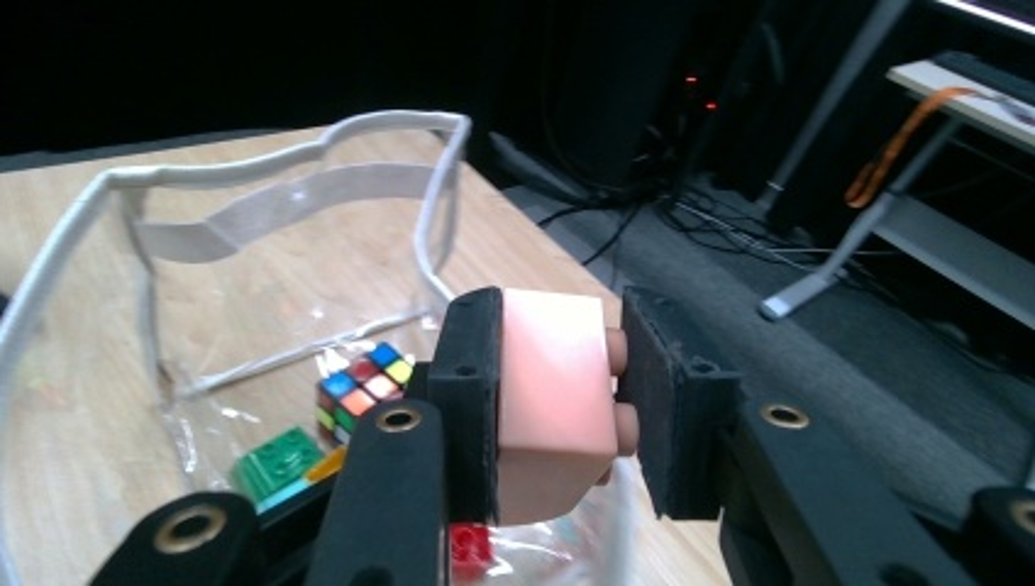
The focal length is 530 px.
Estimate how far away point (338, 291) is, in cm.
46.3
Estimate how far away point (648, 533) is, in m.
0.371
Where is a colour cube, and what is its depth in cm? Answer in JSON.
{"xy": [364, 384], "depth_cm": 33.7}
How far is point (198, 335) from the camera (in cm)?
40.2
